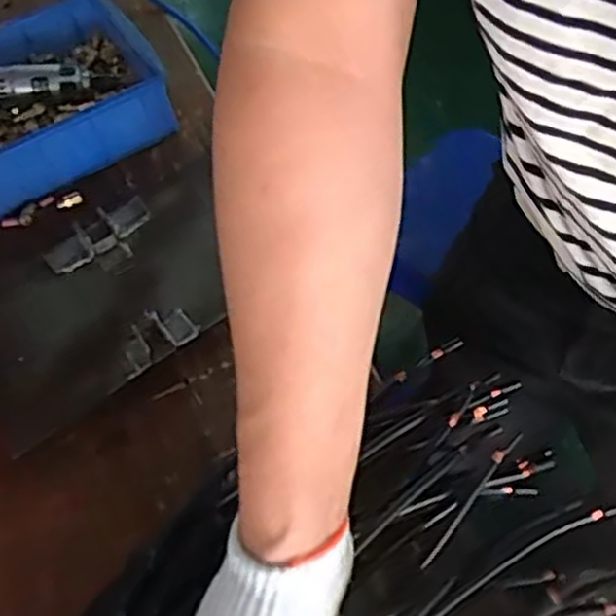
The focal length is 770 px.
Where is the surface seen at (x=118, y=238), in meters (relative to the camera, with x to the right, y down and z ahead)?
(-0.177, -0.068, 0.742)

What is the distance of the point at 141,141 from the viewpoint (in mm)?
815

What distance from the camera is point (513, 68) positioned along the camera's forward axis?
31.4 cm

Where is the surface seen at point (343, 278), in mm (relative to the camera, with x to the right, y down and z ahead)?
(18, -15, 379)

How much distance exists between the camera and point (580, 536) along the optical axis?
554mm

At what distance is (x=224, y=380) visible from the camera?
2.192 ft

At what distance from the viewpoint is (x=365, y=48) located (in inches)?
13.55

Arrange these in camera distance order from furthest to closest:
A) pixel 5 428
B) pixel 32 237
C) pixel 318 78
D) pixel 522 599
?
1. pixel 32 237
2. pixel 5 428
3. pixel 522 599
4. pixel 318 78

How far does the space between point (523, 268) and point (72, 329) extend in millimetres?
397

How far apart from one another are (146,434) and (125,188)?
0.268m

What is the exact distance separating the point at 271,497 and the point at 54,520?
12.34 inches

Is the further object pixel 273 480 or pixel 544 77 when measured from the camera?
pixel 273 480

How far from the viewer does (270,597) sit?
37.4 centimetres

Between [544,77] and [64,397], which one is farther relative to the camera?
[64,397]

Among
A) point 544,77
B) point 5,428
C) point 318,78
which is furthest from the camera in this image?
point 5,428

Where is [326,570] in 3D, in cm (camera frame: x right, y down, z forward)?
(1.0, 12.4, 39.0)

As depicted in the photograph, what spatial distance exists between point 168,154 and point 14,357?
0.865 ft

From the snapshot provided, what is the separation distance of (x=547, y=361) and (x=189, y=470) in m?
0.299

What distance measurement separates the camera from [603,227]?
0.360 m

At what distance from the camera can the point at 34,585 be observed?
0.601m

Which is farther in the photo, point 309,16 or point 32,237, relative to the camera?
point 32,237

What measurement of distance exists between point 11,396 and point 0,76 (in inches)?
13.54

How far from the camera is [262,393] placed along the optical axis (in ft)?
1.220
